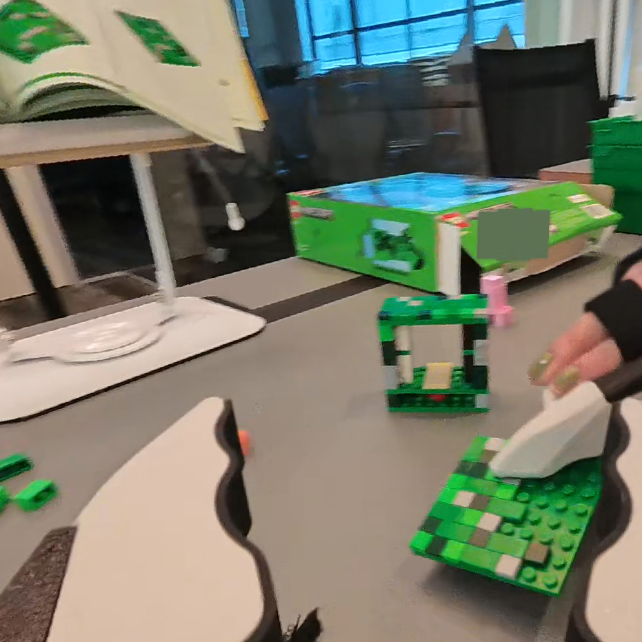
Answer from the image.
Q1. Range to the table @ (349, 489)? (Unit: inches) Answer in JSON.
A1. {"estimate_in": 10.9}

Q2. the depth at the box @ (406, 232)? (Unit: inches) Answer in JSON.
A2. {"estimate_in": 22.3}

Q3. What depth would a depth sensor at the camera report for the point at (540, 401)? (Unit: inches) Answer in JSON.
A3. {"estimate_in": 13.0}

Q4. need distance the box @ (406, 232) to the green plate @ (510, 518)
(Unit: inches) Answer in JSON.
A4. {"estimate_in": 15.9}

